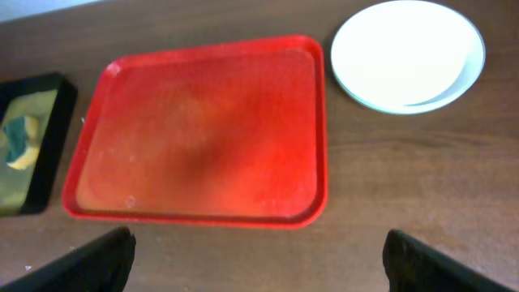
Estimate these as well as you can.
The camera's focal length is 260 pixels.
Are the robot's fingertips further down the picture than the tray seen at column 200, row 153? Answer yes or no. Yes
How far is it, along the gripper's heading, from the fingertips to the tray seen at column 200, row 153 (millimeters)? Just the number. 287
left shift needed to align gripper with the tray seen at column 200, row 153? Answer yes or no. Yes
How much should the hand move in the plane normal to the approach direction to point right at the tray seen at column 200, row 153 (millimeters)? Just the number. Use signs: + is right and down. [-88, 108]
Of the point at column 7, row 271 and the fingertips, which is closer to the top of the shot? The fingertips
